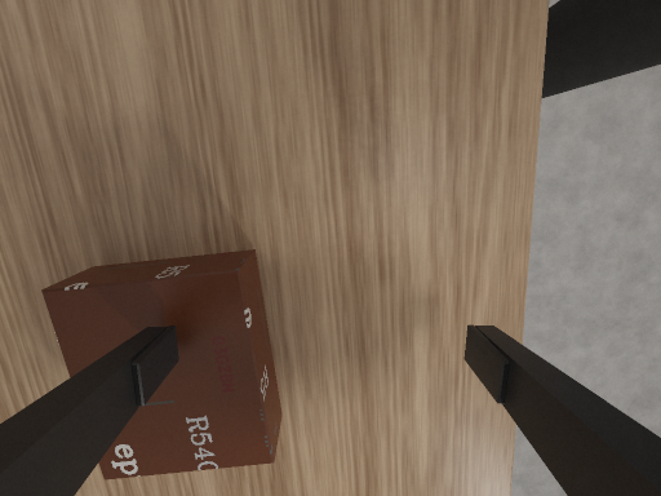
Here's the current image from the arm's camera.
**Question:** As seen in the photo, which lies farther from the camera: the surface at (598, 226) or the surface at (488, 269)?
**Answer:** the surface at (598, 226)

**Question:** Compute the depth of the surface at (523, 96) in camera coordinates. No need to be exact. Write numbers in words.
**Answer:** thirteen centimetres

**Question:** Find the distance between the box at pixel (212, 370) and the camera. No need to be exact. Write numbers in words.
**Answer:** thirteen centimetres

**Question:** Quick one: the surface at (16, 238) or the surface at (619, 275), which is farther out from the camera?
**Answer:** the surface at (619, 275)

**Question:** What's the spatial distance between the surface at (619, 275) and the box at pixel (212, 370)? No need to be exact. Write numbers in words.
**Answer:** one hundred thirty-eight centimetres

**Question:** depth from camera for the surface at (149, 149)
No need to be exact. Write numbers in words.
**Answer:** thirteen centimetres

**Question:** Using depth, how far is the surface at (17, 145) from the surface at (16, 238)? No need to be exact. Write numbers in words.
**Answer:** four centimetres

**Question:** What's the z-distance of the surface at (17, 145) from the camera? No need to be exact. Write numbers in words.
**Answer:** thirteen centimetres

